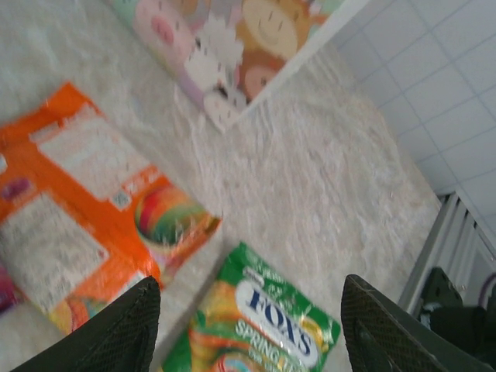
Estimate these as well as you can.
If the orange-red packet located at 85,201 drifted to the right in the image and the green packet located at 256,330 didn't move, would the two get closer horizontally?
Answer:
yes
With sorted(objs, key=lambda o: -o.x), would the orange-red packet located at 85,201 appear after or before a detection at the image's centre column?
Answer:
after
